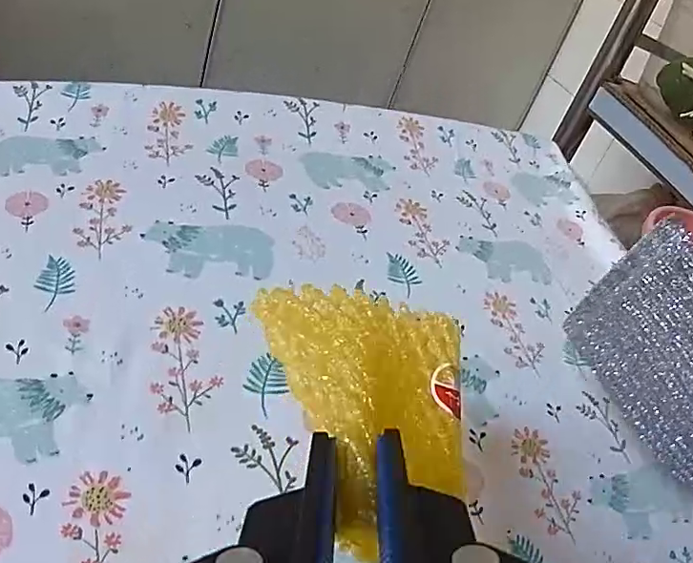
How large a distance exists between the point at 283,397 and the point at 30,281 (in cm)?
12.1

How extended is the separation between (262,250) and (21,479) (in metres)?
0.160

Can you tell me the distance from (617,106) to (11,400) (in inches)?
27.97

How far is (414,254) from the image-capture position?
32.7 cm

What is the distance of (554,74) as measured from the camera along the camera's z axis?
124.3cm

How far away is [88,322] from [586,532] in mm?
226

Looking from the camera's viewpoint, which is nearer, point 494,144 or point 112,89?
point 112,89

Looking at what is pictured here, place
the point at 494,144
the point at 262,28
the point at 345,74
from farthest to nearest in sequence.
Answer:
the point at 345,74
the point at 262,28
the point at 494,144

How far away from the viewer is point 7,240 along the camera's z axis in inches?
9.46

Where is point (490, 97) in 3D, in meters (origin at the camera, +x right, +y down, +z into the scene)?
(0.322, -0.417, 1.261)

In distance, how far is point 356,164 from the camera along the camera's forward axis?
374 mm

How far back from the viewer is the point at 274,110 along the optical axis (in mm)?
377

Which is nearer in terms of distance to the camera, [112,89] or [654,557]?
[654,557]

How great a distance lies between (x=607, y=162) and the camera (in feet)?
3.701

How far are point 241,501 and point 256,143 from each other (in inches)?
9.17

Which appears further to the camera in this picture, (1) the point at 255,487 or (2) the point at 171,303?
(2) the point at 171,303

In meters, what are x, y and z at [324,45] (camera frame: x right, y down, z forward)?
(-0.043, -0.437, 1.030)

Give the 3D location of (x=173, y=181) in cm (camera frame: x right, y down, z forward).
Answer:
(-9.3, -5.4, 30.6)

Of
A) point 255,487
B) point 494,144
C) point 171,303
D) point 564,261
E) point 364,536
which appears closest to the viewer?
point 364,536

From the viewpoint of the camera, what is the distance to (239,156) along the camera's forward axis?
34.1 cm

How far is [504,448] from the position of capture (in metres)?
0.243

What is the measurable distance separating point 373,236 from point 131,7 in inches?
29.73

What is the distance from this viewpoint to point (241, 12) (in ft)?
3.033
